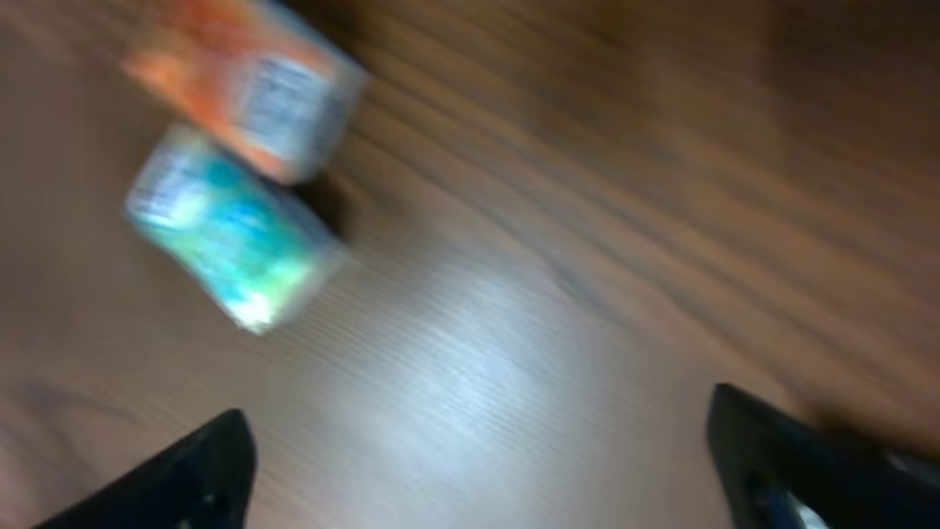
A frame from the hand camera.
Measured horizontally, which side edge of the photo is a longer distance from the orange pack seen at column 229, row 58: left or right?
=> right
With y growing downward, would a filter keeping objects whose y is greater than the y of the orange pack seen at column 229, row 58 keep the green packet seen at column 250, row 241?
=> yes
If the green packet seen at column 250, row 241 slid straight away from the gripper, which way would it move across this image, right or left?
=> left
